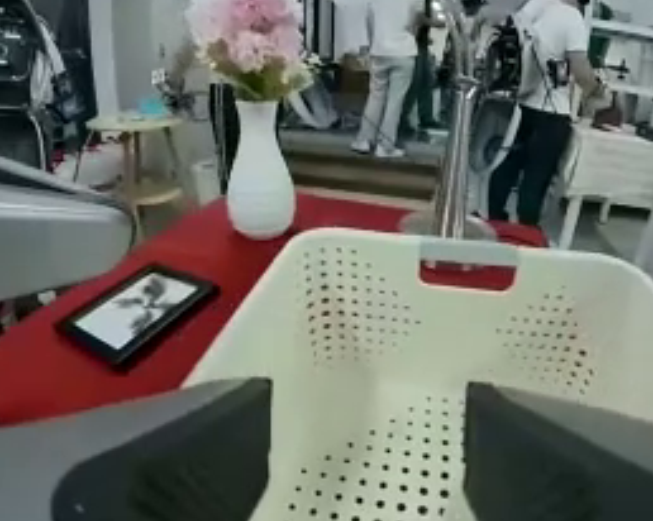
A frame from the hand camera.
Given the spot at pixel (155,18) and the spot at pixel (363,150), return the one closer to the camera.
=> the spot at pixel (155,18)
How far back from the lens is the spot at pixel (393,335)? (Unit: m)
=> Approximately 0.304 meters.
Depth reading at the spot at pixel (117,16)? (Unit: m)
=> It's about 2.260 meters away.
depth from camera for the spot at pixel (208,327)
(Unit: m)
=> The camera is 0.407 meters from the spot at pixel (208,327).
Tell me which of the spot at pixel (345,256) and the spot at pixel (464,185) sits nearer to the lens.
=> The spot at pixel (345,256) is in front.
